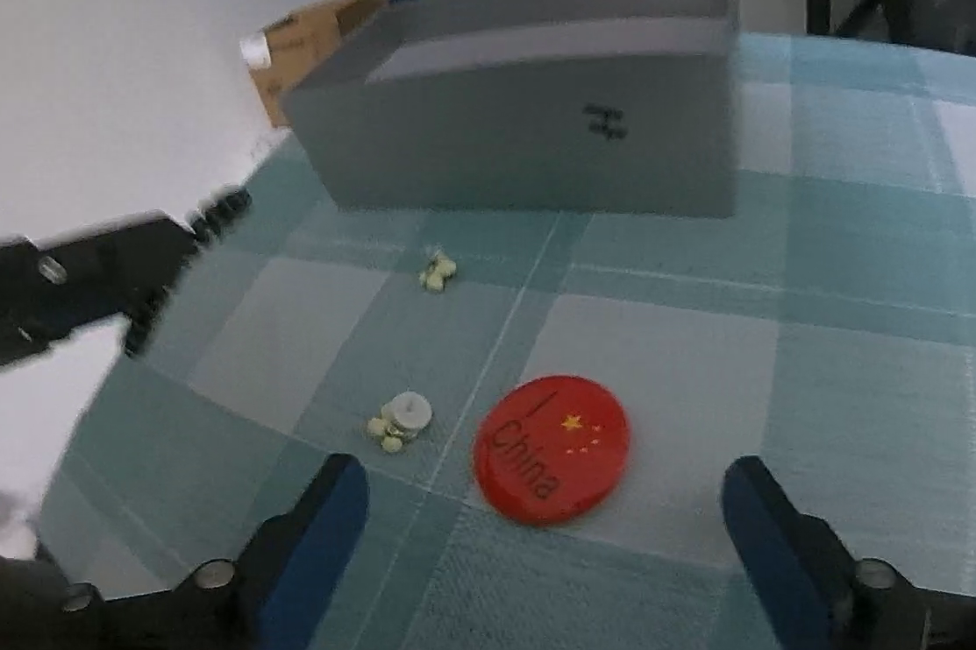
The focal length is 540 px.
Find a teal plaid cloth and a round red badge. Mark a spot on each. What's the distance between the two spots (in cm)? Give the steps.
Teal plaid cloth: at (906, 320), depth ≈ 13.6 cm
Round red badge: at (550, 450), depth ≈ 13.3 cm
Difference across the image ≈ 11.1 cm
Depth difference = 13.6 - 13.3 = 0.3 cm
Straight-line distance = √(difference across the image² + depth difference²) = √(11.1² + 0.3²) = 11.1 cm
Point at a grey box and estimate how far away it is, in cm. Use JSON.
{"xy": [594, 90], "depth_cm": 15.5}
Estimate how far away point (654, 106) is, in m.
0.154
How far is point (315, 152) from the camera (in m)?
0.214
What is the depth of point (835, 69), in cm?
22.8
